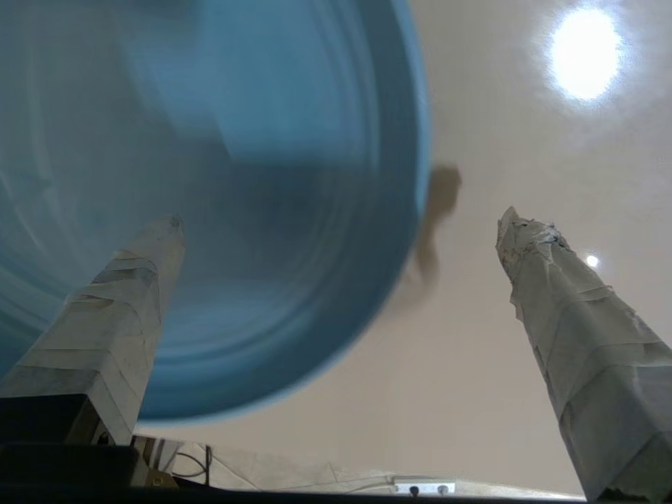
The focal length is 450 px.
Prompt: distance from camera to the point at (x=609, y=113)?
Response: Maybe 13.7 cm.

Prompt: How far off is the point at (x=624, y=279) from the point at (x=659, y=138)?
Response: Best guess: 4.6 cm.

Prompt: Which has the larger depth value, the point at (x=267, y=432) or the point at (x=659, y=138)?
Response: The farther one is the point at (x=267, y=432).

